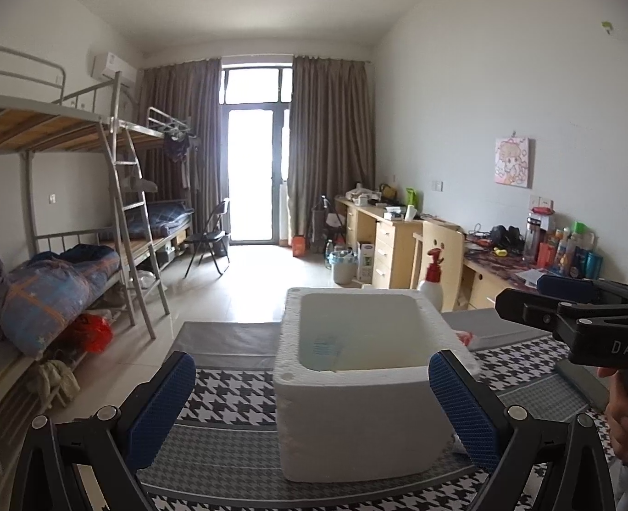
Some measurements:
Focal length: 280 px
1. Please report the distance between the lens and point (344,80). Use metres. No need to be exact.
3.39m
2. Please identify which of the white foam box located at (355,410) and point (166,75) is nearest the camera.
the white foam box located at (355,410)
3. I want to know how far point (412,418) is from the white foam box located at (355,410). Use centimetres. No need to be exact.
5cm
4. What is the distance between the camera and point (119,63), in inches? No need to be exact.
84in
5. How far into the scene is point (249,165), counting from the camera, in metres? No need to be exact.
3.70m
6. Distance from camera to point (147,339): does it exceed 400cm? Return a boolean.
false
